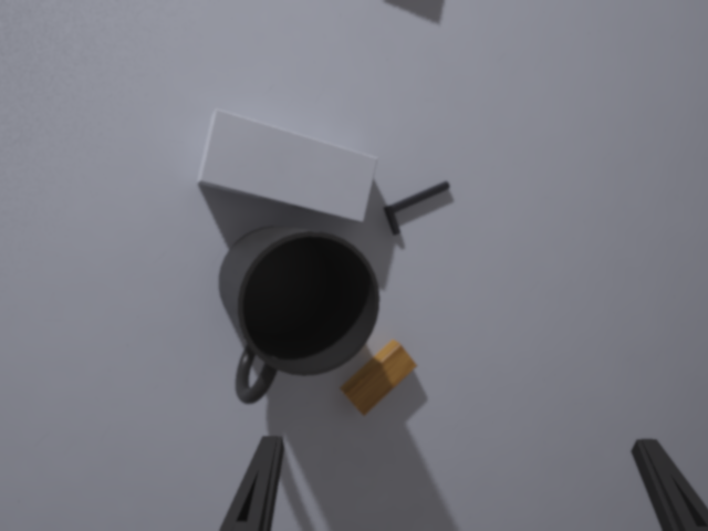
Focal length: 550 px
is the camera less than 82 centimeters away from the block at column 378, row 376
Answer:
yes
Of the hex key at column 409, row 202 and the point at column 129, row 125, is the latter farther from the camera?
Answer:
no
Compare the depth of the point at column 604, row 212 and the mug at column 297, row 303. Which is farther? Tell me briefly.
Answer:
The point at column 604, row 212, I'd say.
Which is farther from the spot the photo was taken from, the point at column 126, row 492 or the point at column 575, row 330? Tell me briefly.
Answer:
The point at column 575, row 330 is deeper.
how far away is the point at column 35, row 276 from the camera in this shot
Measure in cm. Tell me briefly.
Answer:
38.6 centimeters from the camera.
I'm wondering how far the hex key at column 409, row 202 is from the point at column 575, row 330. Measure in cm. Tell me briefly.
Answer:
About 22.7 centimeters apart.
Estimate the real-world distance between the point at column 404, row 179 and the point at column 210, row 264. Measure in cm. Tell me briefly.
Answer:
Roughly 17.5 centimeters in a straight line.
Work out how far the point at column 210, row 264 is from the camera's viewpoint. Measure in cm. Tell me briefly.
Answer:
Close to 42.4 centimeters.
